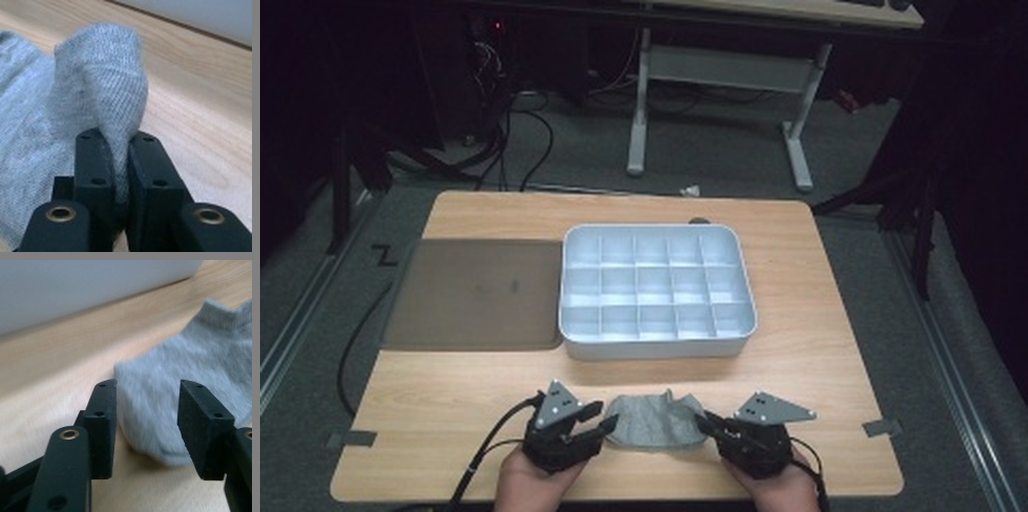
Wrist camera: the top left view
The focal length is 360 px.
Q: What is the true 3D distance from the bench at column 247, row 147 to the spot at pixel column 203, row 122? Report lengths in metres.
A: approximately 0.022m
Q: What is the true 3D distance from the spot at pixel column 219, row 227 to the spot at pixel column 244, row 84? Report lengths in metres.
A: approximately 0.128m
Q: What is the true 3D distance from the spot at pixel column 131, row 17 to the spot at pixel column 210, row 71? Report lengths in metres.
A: approximately 0.064m
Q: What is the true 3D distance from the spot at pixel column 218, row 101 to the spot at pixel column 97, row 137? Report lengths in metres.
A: approximately 0.095m
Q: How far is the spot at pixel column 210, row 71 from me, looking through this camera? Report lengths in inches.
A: approximately 7.5in
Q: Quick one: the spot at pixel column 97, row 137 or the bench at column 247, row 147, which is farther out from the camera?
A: the bench at column 247, row 147
